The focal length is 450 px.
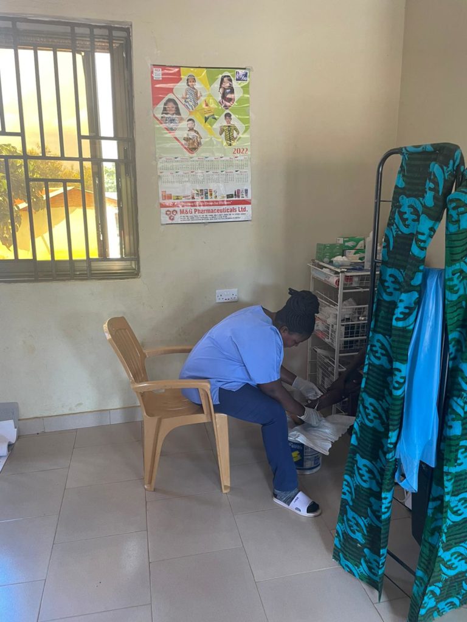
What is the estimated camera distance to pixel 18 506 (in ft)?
6.47

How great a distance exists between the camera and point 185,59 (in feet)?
7.54

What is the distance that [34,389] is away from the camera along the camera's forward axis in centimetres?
253

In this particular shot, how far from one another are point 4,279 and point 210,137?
1316 mm

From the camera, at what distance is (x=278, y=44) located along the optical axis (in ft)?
7.78

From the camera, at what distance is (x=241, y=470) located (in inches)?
87.6

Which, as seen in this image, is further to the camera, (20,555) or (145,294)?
(145,294)

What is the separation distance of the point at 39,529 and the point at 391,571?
1371 mm

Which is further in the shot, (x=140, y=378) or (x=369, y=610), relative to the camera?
(x=140, y=378)

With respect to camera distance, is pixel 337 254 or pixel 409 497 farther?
pixel 337 254

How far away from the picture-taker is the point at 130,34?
223 centimetres

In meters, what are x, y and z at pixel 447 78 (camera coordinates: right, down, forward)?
(1.00, -1.09, 2.11)

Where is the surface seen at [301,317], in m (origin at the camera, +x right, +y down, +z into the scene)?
(0.29, 0.03, 1.92)

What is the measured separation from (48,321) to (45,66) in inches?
50.4

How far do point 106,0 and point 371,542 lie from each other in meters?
2.59

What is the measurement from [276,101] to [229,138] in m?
0.33

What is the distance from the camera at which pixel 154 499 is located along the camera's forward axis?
79.1 inches

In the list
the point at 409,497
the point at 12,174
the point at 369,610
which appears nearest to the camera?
the point at 369,610

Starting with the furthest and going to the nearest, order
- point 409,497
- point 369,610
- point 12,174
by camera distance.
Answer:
point 12,174 → point 409,497 → point 369,610

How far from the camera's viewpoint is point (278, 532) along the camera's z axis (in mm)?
1812

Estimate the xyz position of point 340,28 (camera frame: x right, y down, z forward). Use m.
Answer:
(0.57, -1.51, 2.41)

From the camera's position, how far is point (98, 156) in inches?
92.4

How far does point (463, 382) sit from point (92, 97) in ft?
6.97
